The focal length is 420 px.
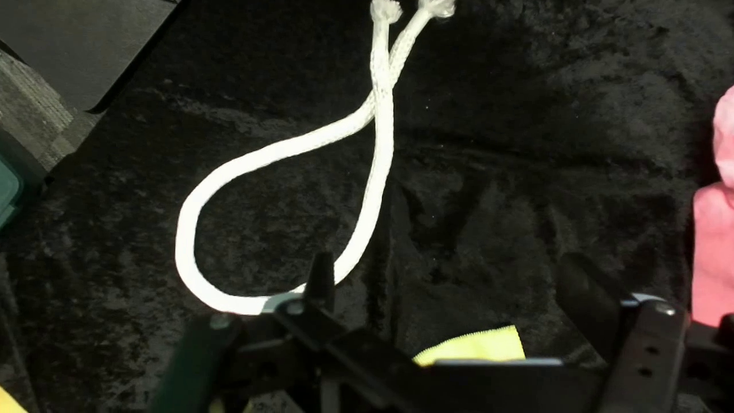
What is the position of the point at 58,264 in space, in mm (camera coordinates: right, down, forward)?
(-267, 48, 362)

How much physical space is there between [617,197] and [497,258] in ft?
0.32

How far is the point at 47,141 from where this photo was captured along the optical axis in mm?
1348

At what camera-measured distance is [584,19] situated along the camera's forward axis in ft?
1.02

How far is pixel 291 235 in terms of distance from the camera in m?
0.34

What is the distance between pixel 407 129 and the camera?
326 millimetres

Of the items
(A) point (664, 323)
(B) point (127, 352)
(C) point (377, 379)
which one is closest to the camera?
(C) point (377, 379)

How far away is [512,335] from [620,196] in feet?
0.41

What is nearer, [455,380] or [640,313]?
[455,380]

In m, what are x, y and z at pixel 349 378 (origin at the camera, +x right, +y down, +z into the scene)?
(-0.004, 0.035, 0.086)

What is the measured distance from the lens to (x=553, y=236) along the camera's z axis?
1.012 feet

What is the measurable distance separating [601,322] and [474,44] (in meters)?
0.25

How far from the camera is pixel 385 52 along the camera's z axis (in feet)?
1.04

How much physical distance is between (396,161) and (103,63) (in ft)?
1.05

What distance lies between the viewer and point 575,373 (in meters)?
0.09

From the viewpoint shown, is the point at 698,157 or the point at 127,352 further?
the point at 127,352

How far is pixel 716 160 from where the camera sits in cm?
26.2

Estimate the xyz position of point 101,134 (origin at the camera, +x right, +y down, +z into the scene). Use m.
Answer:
(-0.230, -0.064, 0.362)

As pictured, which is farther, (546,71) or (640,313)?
(546,71)

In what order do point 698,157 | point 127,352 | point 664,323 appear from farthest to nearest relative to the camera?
point 127,352, point 698,157, point 664,323

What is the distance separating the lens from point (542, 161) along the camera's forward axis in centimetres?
31.2

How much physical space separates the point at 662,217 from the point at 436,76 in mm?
192
